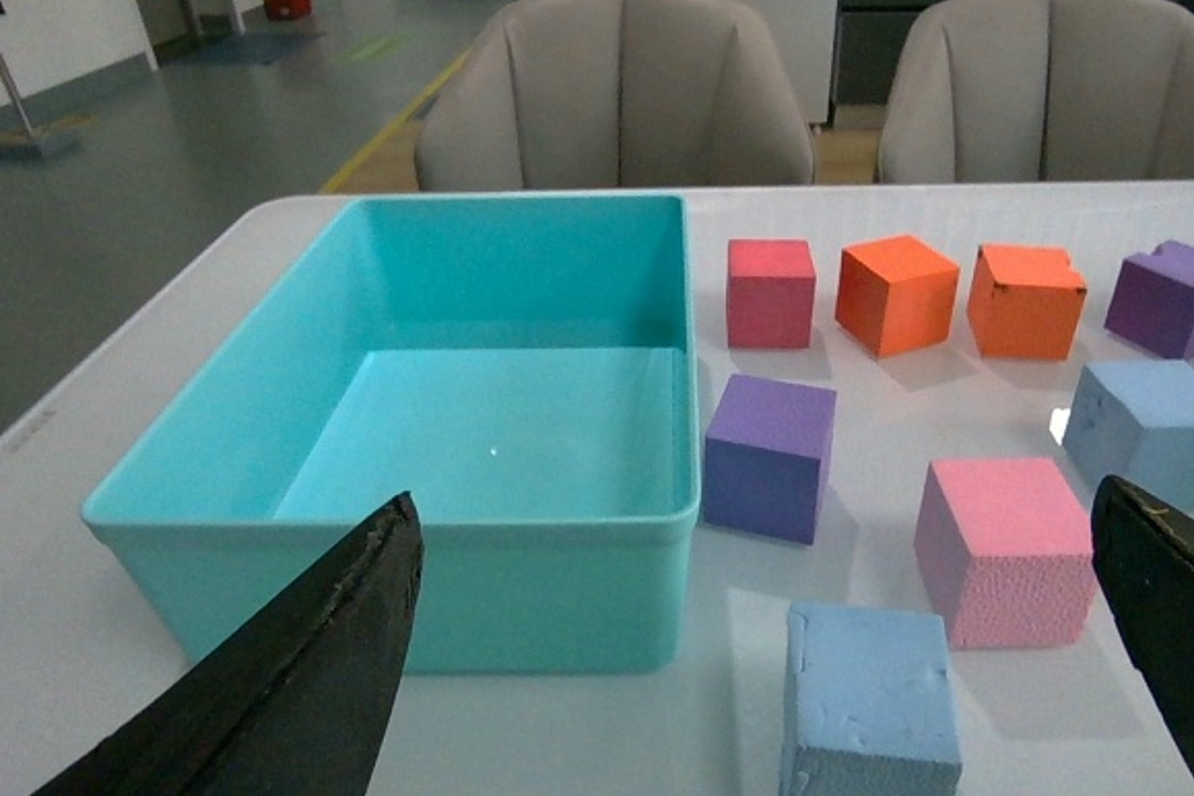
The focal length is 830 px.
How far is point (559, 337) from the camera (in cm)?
60.8
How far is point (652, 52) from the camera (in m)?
1.041
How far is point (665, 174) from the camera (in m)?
1.061
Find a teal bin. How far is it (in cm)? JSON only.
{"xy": [479, 353], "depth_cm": 59.4}
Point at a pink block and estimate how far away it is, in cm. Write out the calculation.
Position in the image: (1001, 547)
Edge pixels: (1002, 460), (1007, 646)
Apparent size = √((1007 - 1002)² + (646 - 460)²) = 186 px
Real size ≈ 8.3 cm
Distance from the camera = focal length · real size / apparent size = 830 · 8.3 / 186 = 37.0 cm
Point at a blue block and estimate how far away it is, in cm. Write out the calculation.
Position in the image: (869, 693)
Edge pixels: (786, 699), (951, 699)
Apparent size = 951 - 786 = 165 px
Real size ≈ 5.7 cm
Distance from the camera = focal length · real size / apparent size = 830 · 5.7 / 165 = 28.7 cm
